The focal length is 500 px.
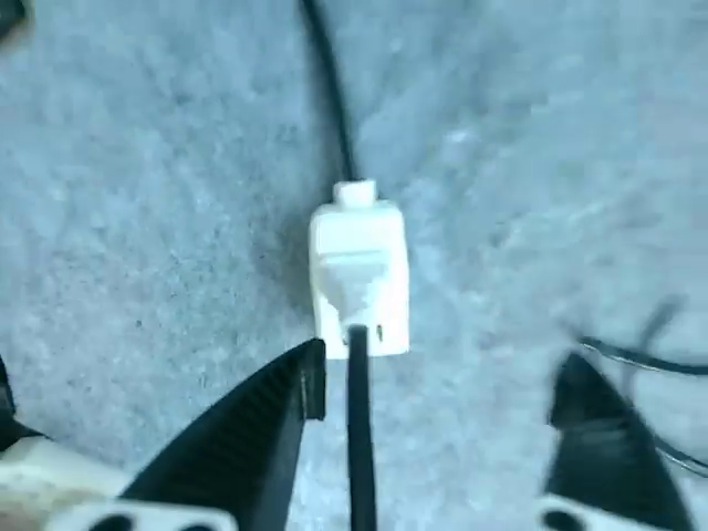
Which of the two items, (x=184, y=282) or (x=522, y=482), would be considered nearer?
(x=184, y=282)

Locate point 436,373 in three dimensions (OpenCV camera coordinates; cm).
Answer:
(2.6, 4.0, 18.8)

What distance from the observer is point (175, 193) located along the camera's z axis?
158mm

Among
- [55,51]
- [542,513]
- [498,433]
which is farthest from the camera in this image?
[498,433]

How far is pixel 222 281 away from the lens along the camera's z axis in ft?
0.560

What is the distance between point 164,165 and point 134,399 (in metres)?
0.091

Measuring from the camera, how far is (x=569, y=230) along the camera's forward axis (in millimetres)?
165

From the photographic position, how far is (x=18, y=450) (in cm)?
18.4

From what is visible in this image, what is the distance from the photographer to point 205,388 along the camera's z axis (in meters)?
0.187

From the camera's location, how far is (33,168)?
6.06 inches

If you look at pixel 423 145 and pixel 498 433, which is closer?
pixel 423 145

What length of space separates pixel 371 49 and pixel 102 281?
0.380ft

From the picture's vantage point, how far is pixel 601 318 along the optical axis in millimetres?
180

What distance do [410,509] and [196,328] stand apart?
121 millimetres

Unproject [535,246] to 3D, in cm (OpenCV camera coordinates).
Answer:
(5.7, -0.7, 16.7)

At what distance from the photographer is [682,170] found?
15.8 cm

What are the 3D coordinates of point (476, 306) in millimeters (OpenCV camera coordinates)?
(39, 14, 177)

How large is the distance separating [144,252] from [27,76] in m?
0.060

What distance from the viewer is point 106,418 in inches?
7.49

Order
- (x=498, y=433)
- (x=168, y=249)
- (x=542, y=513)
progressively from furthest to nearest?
(x=498, y=433) → (x=168, y=249) → (x=542, y=513)

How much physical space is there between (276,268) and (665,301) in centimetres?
13.8

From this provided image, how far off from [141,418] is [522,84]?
0.583 ft
